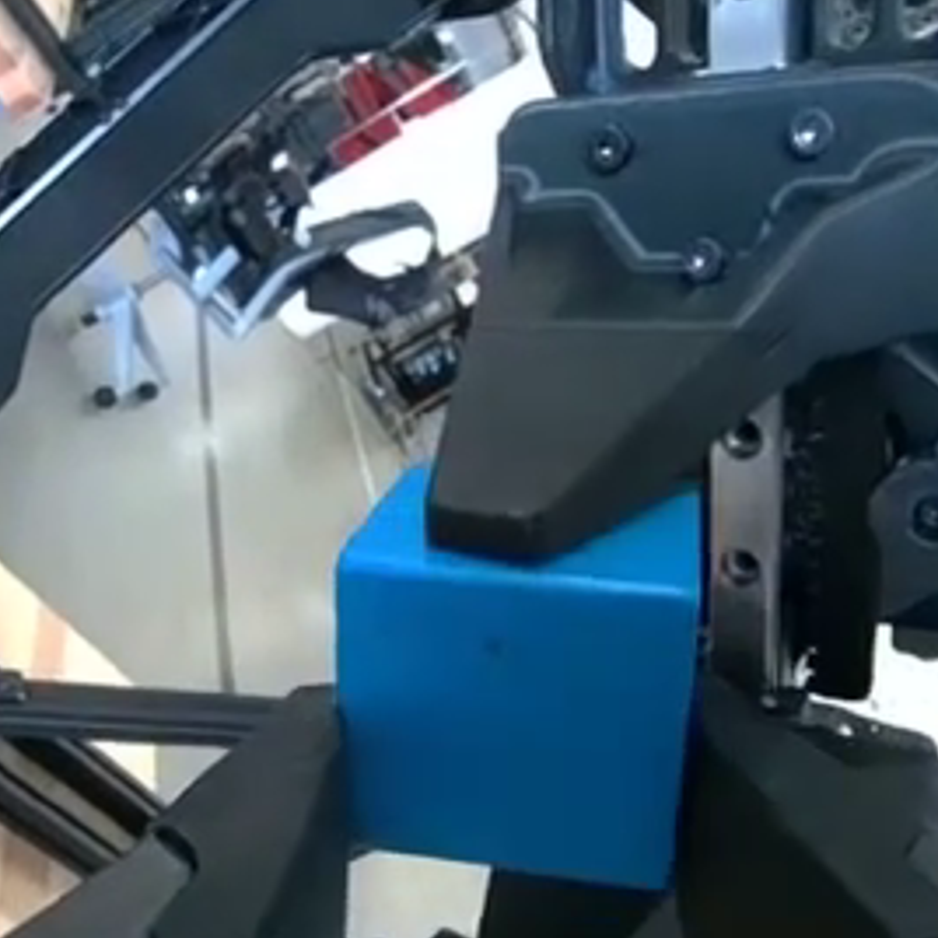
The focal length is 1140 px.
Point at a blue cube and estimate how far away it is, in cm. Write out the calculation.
Position in the image: (519, 698)
Edges: (338, 667), (691, 690)
Apparent size = √((691 − 338)² + (690 − 667)²) = 354 px
Real size ≈ 2.9 cm
Depth = focal length × real size / apparent size = 1140 × 2.9 / 354 = 9.3 cm
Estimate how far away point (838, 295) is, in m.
0.125
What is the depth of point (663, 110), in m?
0.131
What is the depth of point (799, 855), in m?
0.073
